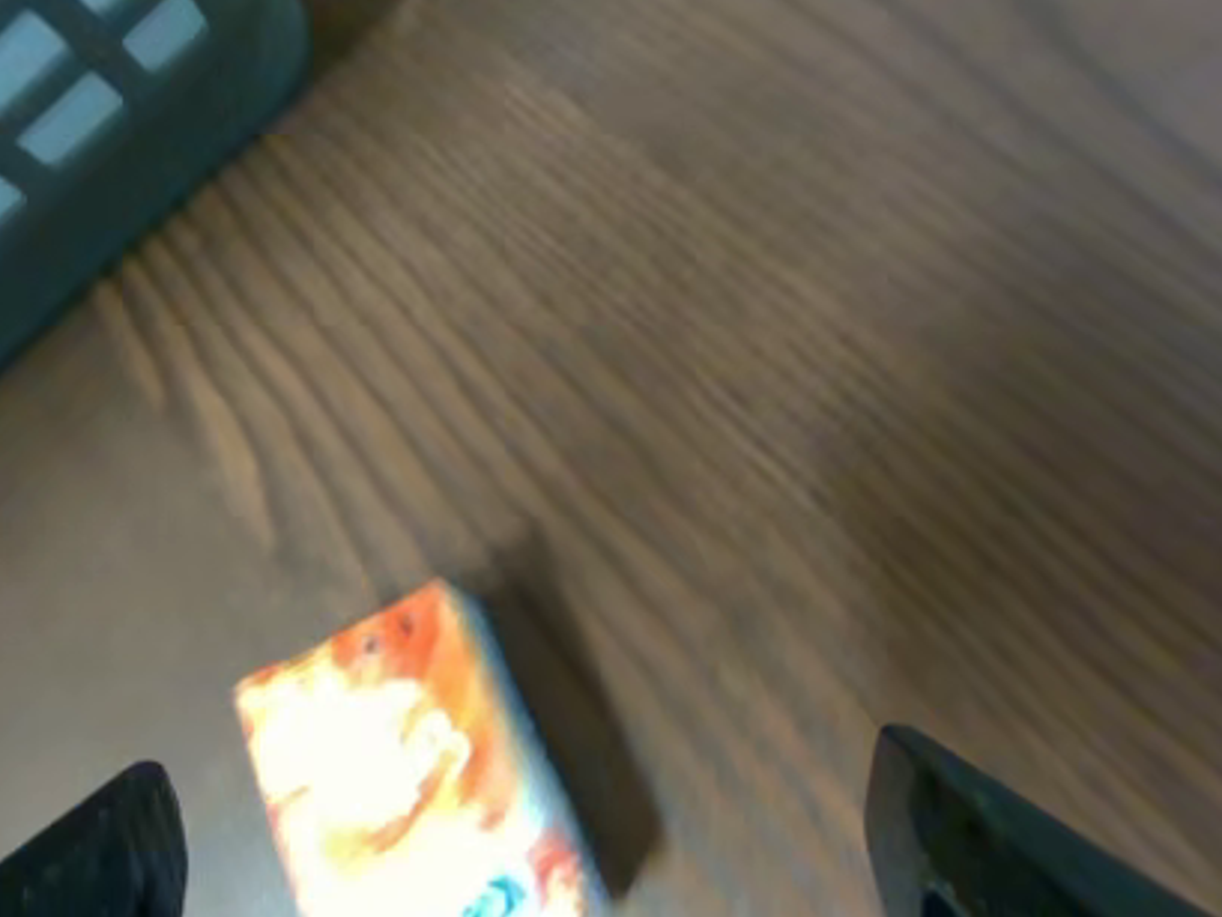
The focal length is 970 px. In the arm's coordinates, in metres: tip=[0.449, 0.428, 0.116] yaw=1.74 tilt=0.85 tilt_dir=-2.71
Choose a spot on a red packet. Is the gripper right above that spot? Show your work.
Red packet: at (416, 804)
Where the gripper would land: (668, 853)
Error right in the picture ≈ -0.046 m
Error up in the picture ≈ 0.009 m
Picture right, in the arm's axes = (cos(yaw), sin(yaw)) = (cos(1.74), sin(1.74)) = (-0.168, 0.986)
Picture up, in the arm's axes = (-sin(yaw), cos(yaw)) = (-0.986, -0.168)
Move = error right × picture right + error up × picture up = -0.046 × (-0.168, 0.986) + 0.009 × (-0.986, -0.168) = (-0.001, -0.047) m
Goal = tip + move = (0.449, 0.428) + (-0.001, -0.047) = (0.448, 0.381) m
Distance to move = √((-0.001)² + (-0.047)²) = 0.047 m
Lined up (within 0.02 m)? 0.047 ≥ 0.02, so no
